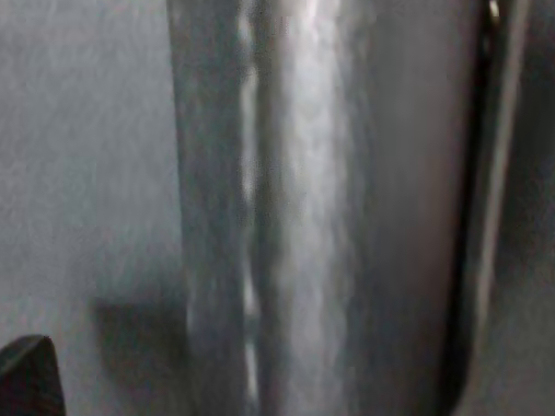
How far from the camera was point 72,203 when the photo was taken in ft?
0.432

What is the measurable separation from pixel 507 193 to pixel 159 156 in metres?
0.069

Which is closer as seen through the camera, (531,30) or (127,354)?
(531,30)

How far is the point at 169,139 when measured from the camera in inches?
5.02

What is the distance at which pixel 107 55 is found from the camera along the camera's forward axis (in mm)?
122

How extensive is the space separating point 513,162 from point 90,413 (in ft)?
0.344

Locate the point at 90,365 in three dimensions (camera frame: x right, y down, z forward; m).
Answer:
(-0.040, 0.034, 0.145)

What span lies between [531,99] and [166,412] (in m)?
0.102

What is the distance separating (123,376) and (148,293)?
0.021 meters

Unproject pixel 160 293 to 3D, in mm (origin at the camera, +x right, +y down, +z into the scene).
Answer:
(-24, 18, 139)

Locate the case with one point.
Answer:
[318,198]

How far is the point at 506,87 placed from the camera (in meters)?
0.125

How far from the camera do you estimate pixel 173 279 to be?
0.453ft

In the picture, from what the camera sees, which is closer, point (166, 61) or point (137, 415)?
point (166, 61)

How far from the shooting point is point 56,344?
143 millimetres

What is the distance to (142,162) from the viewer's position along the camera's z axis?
0.129 metres

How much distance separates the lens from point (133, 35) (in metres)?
0.121

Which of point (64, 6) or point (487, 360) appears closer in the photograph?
point (64, 6)
